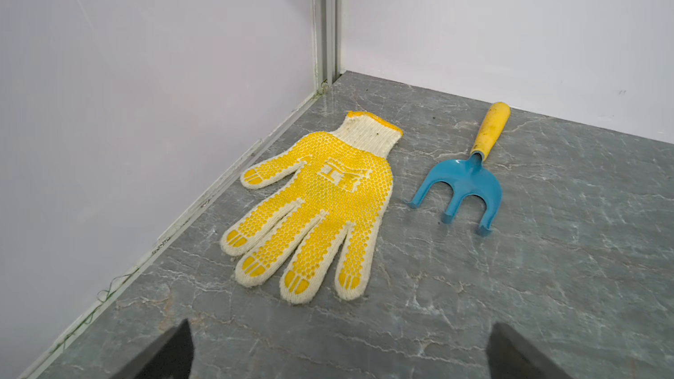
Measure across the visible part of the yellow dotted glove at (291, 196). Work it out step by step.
Physical span: about 14.4 cm
Edge pixels: (243, 184), (380, 221)
Apparent span = sqrt((380 - 243)^2 + (221 - 184)^2) = 142 px
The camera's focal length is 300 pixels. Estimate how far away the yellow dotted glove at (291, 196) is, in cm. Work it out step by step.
Distance = focal length * physical span / apparent span = 300 * 14.4 / 142 = 30.4 cm
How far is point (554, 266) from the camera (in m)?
0.25
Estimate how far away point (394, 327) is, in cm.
21.6
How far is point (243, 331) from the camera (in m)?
0.21
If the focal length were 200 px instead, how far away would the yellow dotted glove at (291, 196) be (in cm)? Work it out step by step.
Distance = focal length * physical span / apparent span = 200 * 14.4 / 142 = 20.3 cm
